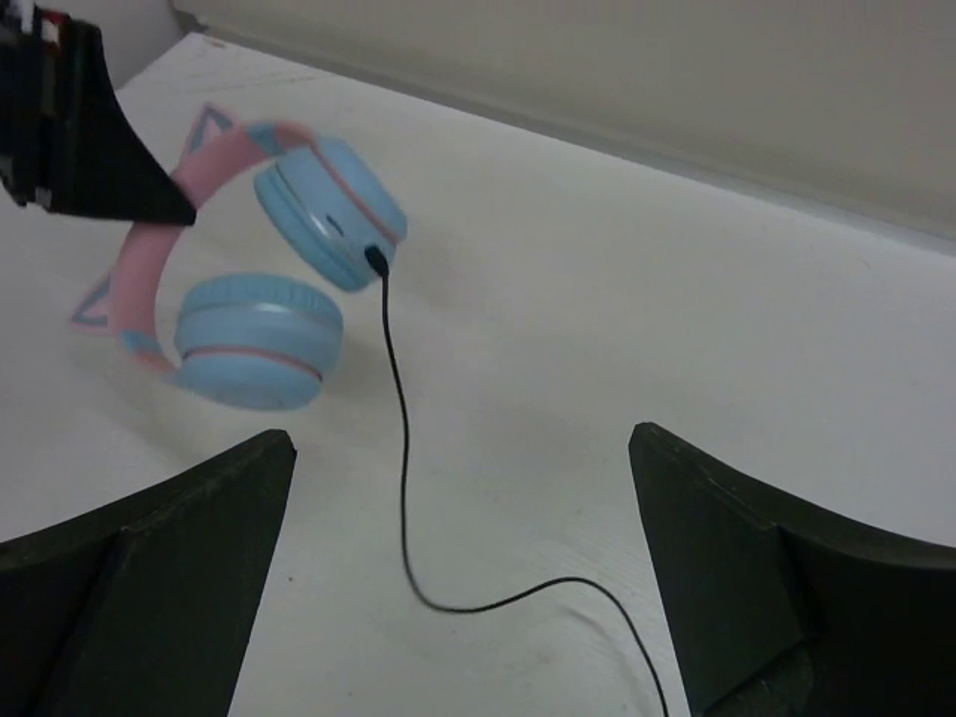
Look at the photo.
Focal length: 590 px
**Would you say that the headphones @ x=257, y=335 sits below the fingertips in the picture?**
No

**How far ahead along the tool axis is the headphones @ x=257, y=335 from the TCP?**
About 11.1 centimeters

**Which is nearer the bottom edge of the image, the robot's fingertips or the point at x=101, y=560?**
The point at x=101, y=560

